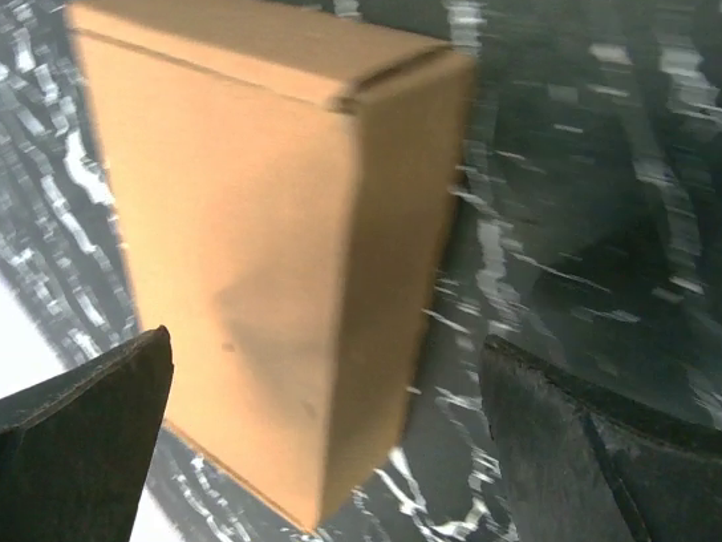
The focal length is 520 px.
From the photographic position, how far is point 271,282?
0.139 m

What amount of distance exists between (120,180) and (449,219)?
0.103 metres

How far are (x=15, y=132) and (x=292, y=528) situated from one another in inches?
12.12

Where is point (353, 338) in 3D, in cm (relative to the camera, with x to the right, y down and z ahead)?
(-0.2, 1.9, 14.5)

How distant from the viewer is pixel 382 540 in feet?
0.927

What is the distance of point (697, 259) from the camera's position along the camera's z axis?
12.8 cm

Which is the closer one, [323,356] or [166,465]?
[323,356]

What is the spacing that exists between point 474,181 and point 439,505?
157 millimetres

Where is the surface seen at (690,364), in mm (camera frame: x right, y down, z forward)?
(87, 25, 141)

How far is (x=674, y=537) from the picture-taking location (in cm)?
6.6

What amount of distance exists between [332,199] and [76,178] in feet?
0.752

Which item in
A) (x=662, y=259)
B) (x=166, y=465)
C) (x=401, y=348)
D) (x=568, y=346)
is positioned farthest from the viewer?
(x=166, y=465)

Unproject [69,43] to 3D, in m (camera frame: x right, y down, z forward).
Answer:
(-0.130, -0.102, 0.224)

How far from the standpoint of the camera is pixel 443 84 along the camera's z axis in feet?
0.407

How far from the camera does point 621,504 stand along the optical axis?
7.8 centimetres

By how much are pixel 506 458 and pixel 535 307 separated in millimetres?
50

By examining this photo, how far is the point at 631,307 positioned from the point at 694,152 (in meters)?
0.043

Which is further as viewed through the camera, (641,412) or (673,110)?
(673,110)

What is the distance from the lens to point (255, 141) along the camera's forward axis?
11.8cm

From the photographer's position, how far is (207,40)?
4.63 inches

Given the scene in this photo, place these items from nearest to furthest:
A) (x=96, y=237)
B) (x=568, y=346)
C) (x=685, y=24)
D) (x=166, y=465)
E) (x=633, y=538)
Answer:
1. (x=633, y=538)
2. (x=685, y=24)
3. (x=568, y=346)
4. (x=96, y=237)
5. (x=166, y=465)

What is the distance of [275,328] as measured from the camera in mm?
149

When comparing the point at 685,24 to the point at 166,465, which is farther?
the point at 166,465
